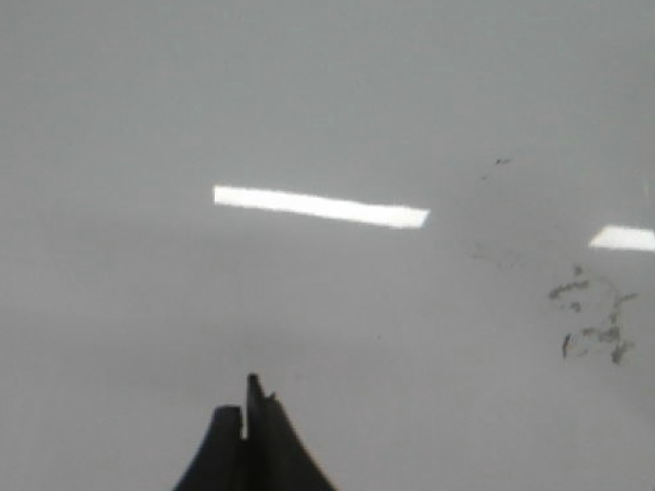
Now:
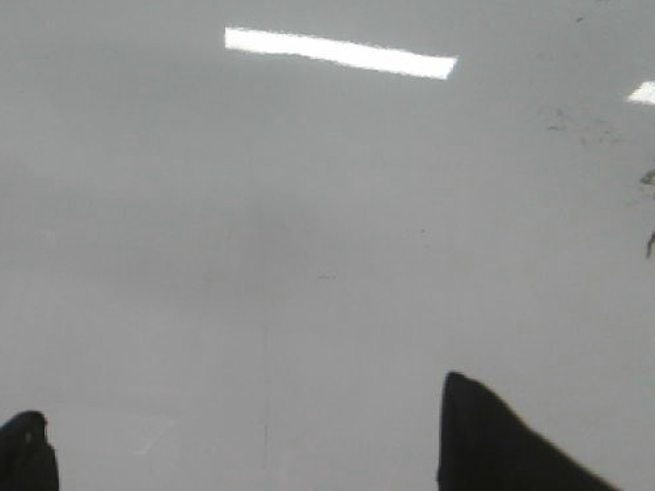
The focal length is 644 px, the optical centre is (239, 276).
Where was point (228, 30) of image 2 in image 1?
[217, 188]
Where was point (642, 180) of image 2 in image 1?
[549, 295]
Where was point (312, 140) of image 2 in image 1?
[289, 268]
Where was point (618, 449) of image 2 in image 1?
out of view
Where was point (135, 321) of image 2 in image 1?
[146, 421]
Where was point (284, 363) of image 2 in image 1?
hidden
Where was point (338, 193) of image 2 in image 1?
[312, 309]
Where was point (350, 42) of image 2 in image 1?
[315, 196]
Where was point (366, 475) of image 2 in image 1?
out of view
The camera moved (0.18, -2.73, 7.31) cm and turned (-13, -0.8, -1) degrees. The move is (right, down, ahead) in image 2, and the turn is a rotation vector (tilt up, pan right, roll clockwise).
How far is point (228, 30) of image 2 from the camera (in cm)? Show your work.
In image 1: (217, 188)
Lens distortion: small
Corrected for the turn = (217, 188) rotated by (13, 0.8, 1) degrees = (228, 31)
Shift in y = 31 − 30 = 1 px, too small to triangulate
Depth by eye ≈ 29.8 cm
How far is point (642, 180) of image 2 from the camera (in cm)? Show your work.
In image 1: (549, 295)
Lens distortion: small
Corrected for the turn = (549, 295) rotated by (13, 0.8, 1) degrees = (567, 153)
Shift in x = 567 − 642 = -75 px
Pixels from centre = 567 − 239 = 328 px
Depth = (focal length × move right − pixels from centre × move ahead) / shift = (644 × 0.18 − 328 × 7.31) / (-75) = (115.92 − 2397.68) / (-75) = -2281.76 / (-75) = 30.4 cm
